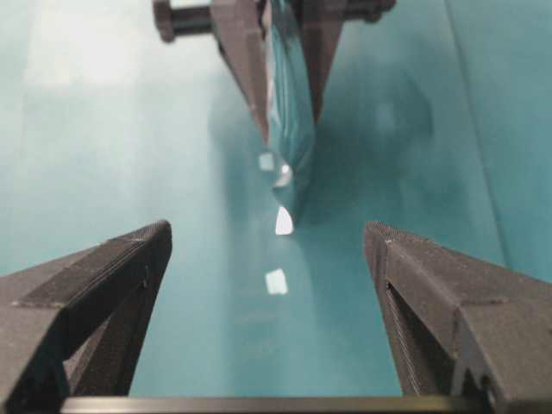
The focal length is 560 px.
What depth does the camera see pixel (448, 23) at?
26.9 cm

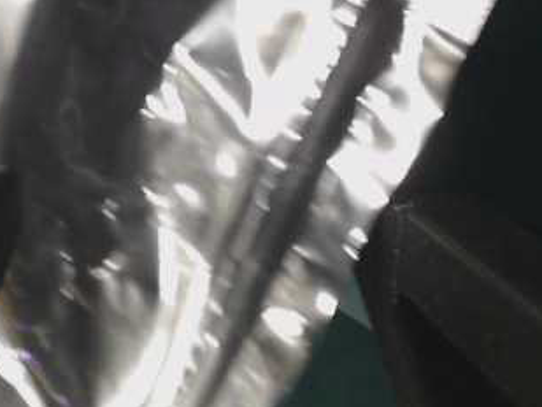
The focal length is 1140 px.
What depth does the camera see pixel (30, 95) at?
19.2 cm

